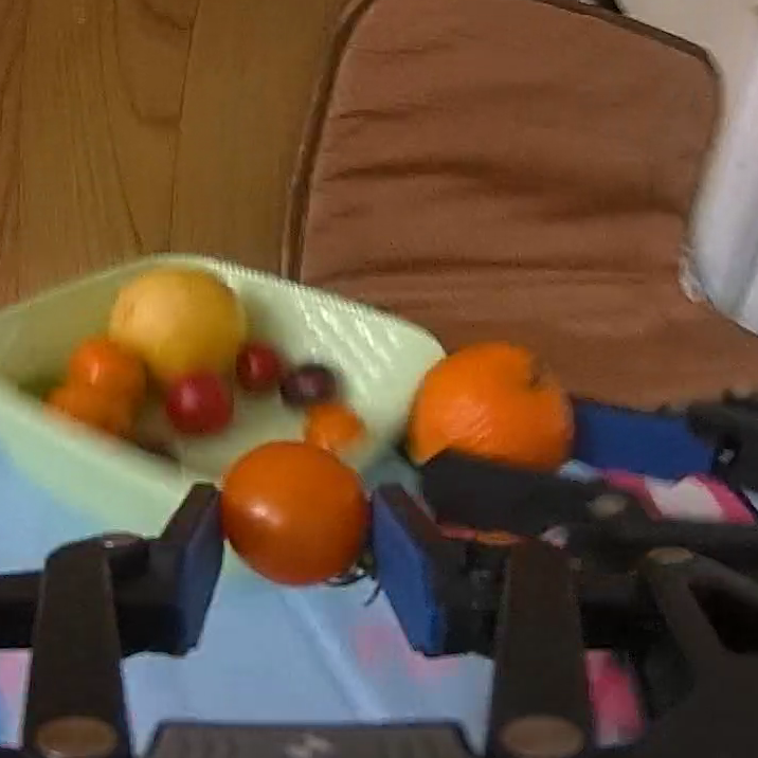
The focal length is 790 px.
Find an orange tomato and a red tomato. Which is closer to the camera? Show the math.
Orange tomato: at (298, 517), depth: about 13.9 cm
Red tomato: at (197, 402), depth: about 34.5 cm
Compare the depths: 13.9 < 34.5
Answer: orange tomato
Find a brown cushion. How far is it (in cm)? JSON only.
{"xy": [503, 158], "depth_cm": 49.5}
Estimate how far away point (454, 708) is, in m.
0.24
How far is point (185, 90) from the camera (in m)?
0.41
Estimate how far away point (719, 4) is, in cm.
54.6
